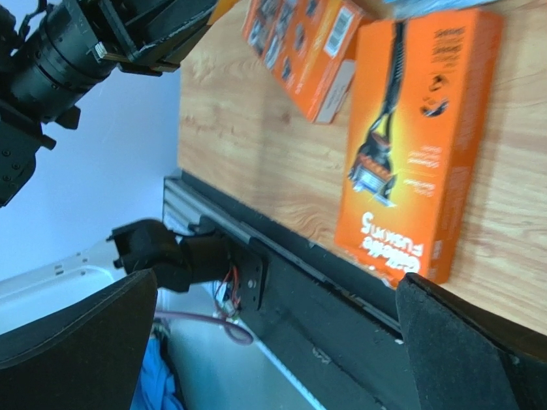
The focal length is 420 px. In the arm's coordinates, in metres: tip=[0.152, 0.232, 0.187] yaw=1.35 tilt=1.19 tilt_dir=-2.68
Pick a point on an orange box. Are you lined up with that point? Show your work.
Orange box: pixel (427, 55)
Spot straight below the gripper: (539, 245)
Gap right in the picture: about -0.058 m
Gap up in the picture: about 0.118 m
Picture right, in the arm's axes = (cos(yaw), sin(yaw)) = (cos(1.35), sin(1.35)) = (0.219, 0.976)
Picture up, in the arm's axes = (-sin(yaw), cos(yaw)) = (-0.976, 0.219)
Move = gap right * picture right + gap up * picture up = -0.058 * (0.219, 0.976) + 0.118 * (-0.976, 0.219) = (-0.128, -0.031) m
Target = tip + move = (0.152, 0.232) + (-0.128, -0.031) = (0.024, 0.201) m
Length of the move = sqrt((-0.128)^2 + (-0.031)^2) = 0.132 m
Lined up (within 0.02 m)? 0.132 >= 0.02, so no
